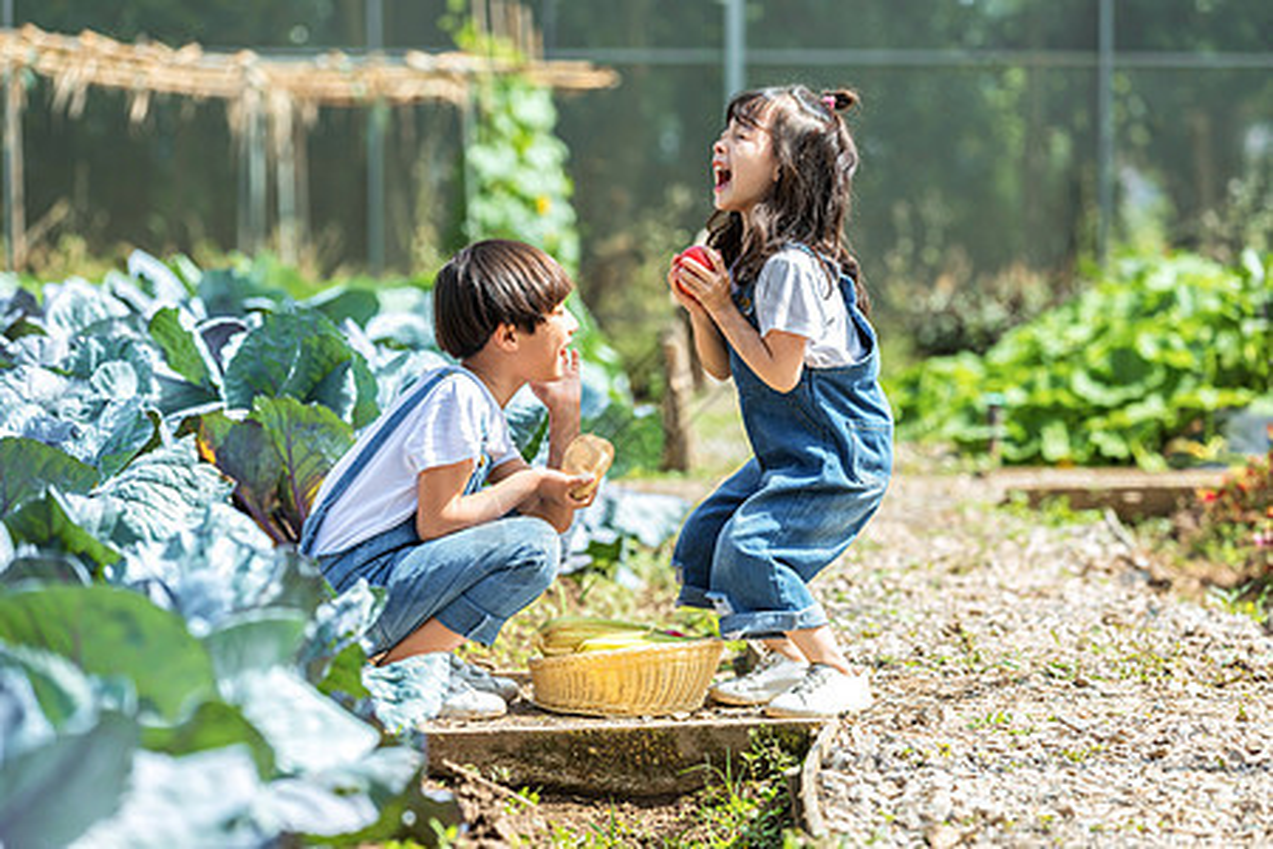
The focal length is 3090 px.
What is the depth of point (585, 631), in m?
5.531
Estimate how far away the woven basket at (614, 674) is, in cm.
511.3
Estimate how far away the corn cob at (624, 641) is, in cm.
537.5
